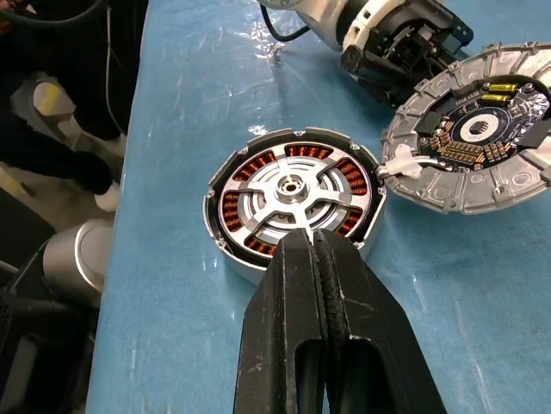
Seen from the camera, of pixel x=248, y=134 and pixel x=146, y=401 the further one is pixel x=248, y=134.
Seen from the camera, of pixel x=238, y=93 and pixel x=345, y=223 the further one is pixel x=238, y=93.
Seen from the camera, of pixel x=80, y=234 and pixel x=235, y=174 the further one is pixel x=80, y=234.
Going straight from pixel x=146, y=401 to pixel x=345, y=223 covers 13.6 cm.
